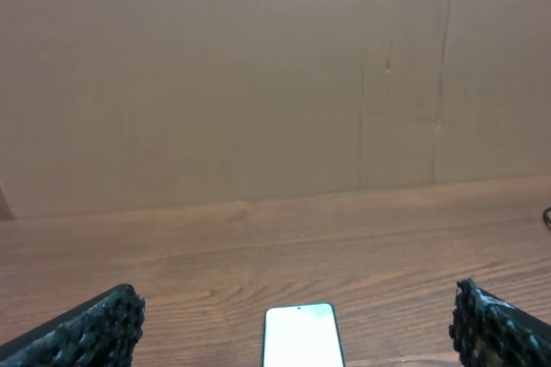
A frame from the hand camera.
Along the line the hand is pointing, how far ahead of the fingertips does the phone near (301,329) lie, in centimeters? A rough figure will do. 17 centimeters
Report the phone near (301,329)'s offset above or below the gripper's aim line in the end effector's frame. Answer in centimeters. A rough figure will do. 21 centimeters down
